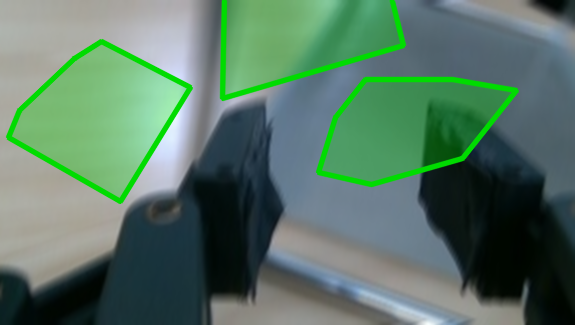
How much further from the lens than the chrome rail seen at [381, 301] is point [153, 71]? Point [153, 71] is 10.4 centimetres farther back.
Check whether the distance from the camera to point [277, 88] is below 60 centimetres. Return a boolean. true
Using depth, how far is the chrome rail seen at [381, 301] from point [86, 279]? Approximately 14.1 centimetres.
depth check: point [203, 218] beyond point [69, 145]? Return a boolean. false
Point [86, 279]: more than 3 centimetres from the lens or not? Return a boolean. true
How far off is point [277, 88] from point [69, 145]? 13.8 centimetres
